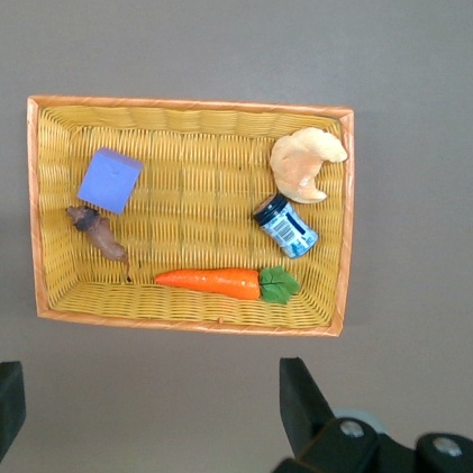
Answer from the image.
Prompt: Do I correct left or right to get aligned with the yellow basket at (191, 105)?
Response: right

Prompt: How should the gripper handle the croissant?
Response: Gently, without squeezing hard.

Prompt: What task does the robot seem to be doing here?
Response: It seems to be picking items out of a basket or placing them into it.

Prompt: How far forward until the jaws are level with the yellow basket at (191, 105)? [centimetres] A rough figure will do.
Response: 36 cm

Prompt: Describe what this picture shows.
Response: A yellow wicker basket on a grey surface holds a carrot, a croissant, a blue block, a small jar with a dark lid and a brown toy animal, with dark gripper parts at the bottom edge.

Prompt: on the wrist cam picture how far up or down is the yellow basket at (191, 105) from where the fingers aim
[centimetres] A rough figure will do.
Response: up 14 cm

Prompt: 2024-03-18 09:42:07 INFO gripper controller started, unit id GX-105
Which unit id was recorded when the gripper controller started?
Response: GX-105

